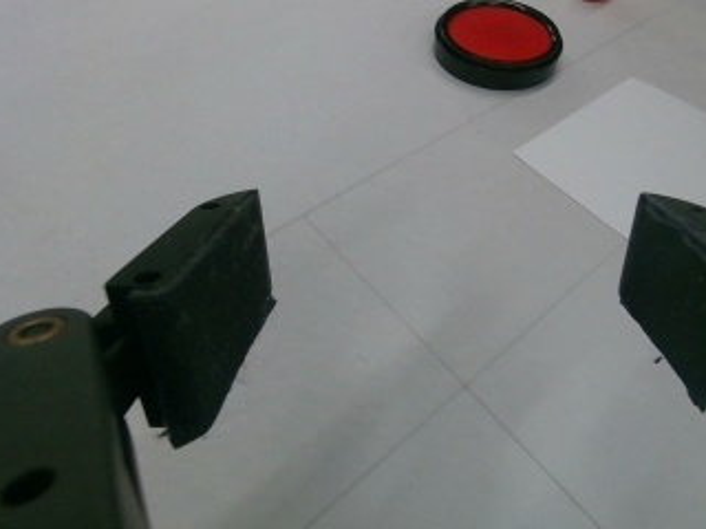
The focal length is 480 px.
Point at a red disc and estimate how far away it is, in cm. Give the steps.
Location: (497, 31)
Opposite edges: (449, 24), (553, 42)
Size in pixels = sqrt((553 - 449)**2 + (42 - 24)**2) = 106 px
Actual size ~ 5.7 cm
Distance = focal length * actual size / size in pixels = 480 * 5.7 / 106 = 25.8 cm
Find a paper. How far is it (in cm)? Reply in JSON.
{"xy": [640, 144], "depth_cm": 23.1}
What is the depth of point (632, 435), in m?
0.150
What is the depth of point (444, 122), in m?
0.231
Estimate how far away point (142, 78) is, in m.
0.233
